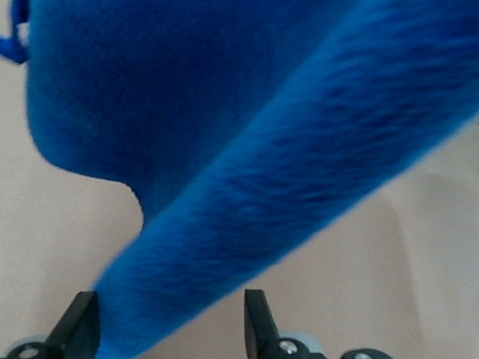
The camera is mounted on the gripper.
In the camera's picture, would you move the gripper up or down to point at the towel at x=279, y=98?
up
Estimate how far the towel at x=279, y=98 sits to the left or right of the gripper tips. Answer in mm. Roughly is fine. Number only. Count right as positive.
29
